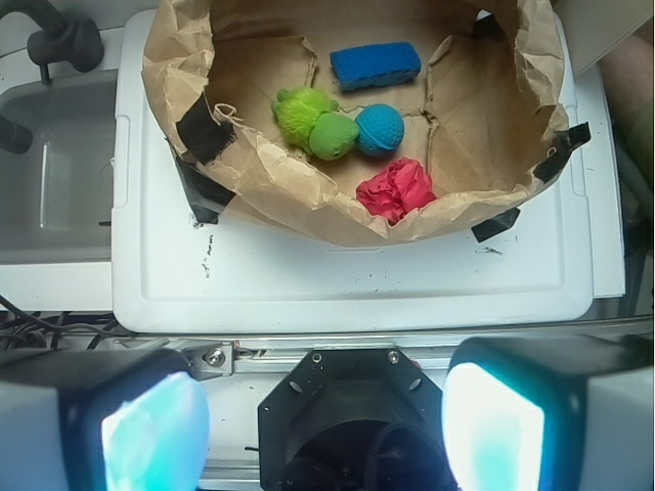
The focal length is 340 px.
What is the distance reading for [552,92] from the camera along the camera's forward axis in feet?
0.594

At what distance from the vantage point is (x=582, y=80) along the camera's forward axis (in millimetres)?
286

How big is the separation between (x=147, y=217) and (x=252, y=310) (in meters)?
0.121

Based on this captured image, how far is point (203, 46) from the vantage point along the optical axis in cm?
19.0

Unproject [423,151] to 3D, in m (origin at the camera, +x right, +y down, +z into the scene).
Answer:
(0.095, -0.084, 0.283)

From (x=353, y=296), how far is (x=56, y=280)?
0.278 meters

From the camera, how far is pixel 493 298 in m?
0.276

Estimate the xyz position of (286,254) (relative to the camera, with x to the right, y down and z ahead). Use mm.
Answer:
(-21, 3, 282)

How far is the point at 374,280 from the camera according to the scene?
27.9cm

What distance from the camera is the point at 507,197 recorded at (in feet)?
0.513

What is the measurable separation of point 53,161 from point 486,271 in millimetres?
478

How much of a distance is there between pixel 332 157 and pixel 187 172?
4.37 inches

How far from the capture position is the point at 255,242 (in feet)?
0.931

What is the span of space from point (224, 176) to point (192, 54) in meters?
0.076

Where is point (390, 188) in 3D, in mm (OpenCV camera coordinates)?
(58, -45, 248)

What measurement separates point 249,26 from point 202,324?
26.1cm

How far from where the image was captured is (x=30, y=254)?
31.0 centimetres

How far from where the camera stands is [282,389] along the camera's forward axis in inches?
10.34

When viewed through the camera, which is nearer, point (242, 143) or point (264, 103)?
point (242, 143)

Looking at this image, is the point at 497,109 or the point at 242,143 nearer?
the point at 242,143

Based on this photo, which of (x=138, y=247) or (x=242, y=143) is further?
(x=138, y=247)
